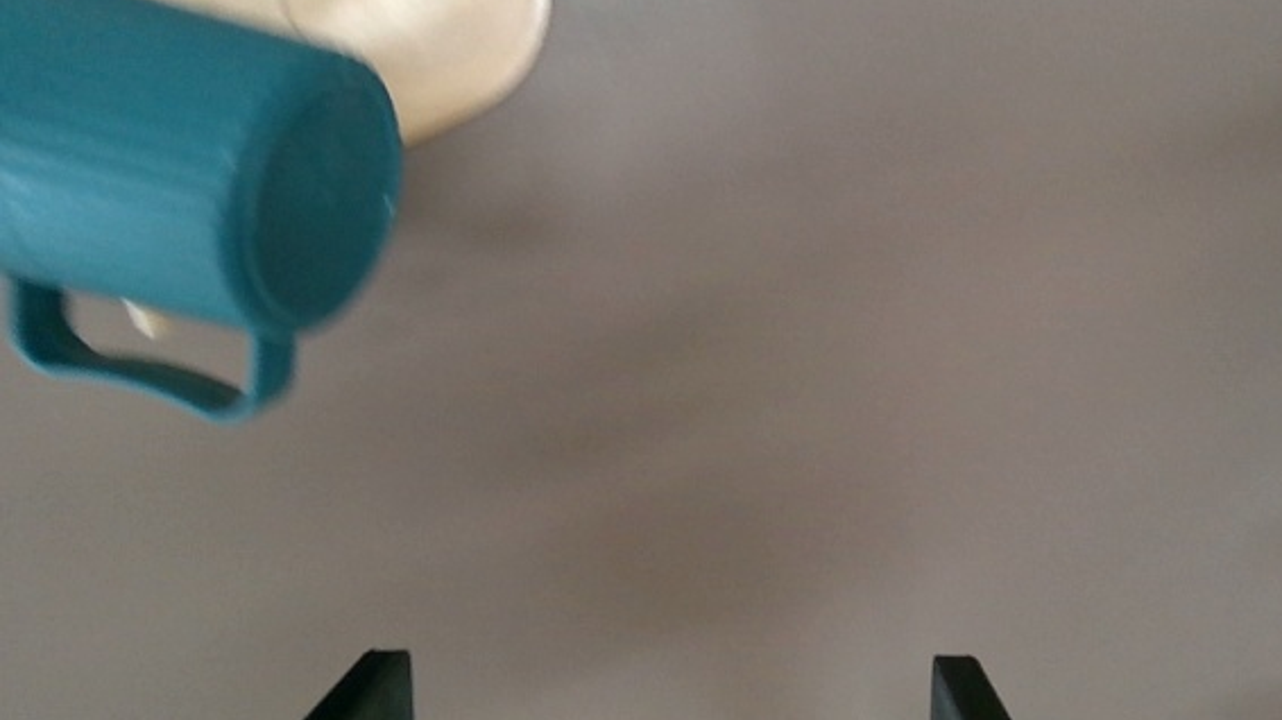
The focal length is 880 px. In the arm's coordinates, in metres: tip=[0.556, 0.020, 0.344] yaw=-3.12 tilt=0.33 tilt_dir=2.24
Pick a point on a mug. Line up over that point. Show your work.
Mug: at (204, 166)
Where the gripper would land: (582, 241)
Error right in the image ≈ -0.090 m
Error up in the image ≈ 0.086 m
Image right, in the arm's axes = (cos(yaw), sin(yaw)) = (cos(-3.12), sin(-3.12)) = (-1.000, -0.022)
Image up, in the arm's axes = (-sin(yaw), cos(yaw)) = (0.022, -1.000)
Move = error right · image right + error up · image up = -0.090 · (-1.000, -0.022) + 0.086 · (0.022, -1.000) = (0.092, -0.084) m
Target = tip + move = (0.556, 0.020) + (0.092, -0.084) = (0.648, -0.064) m
Distance to move = √(0.092² + (-0.084)²) = 0.125 m
Lined up to begin with (within 0.02 m)? 0.125 ≥ 0.02, so no
